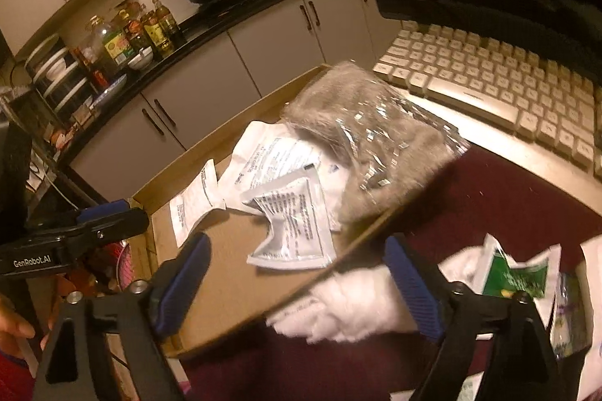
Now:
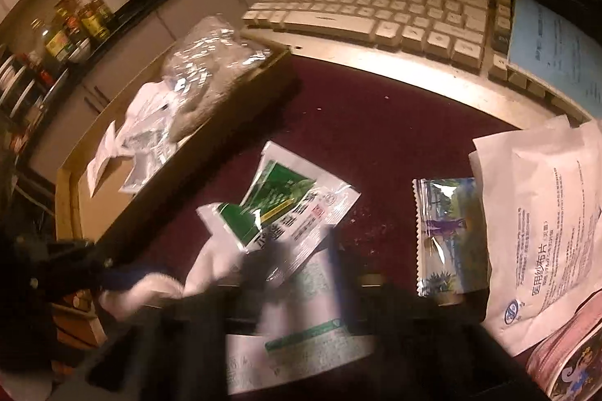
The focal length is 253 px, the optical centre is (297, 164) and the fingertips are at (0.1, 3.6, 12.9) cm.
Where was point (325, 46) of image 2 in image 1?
[470, 125]
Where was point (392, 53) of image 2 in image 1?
[528, 144]
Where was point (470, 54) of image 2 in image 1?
[587, 155]
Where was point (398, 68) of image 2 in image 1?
[538, 163]
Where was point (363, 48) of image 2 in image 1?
[505, 135]
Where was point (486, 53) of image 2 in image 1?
[595, 153]
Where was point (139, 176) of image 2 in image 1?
[275, 247]
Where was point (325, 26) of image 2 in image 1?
[473, 105]
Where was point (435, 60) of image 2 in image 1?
[559, 155]
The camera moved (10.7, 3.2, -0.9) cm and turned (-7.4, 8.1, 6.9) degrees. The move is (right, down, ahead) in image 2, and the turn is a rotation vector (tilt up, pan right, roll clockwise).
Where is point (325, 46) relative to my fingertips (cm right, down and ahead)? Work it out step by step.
In image 1: (470, 125)
Lens distortion: too large to triangulate
Depth by eye: about 22.9 cm
Right of the camera: about 2.7 cm
Down from the camera: about -11.6 cm
Offset = (right, down, depth) - fingertips = (2.7, -11.6, 22.9) - (0.1, 3.6, 12.9) = (2.6, -15.2, 10.0) cm
Between the fingers? no
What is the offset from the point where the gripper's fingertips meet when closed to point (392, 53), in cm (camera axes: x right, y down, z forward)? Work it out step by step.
In image 1: (528, 144)
Lens distortion: too large to triangulate
Depth by eye: about 19.6 cm
Right of the camera: about 8.4 cm
Down from the camera: about -9.8 cm
Offset = (right, down, depth) - fingertips = (8.4, -9.8, 19.6) - (0.1, 3.6, 12.9) = (8.3, -13.4, 6.7) cm
Between the fingers? no
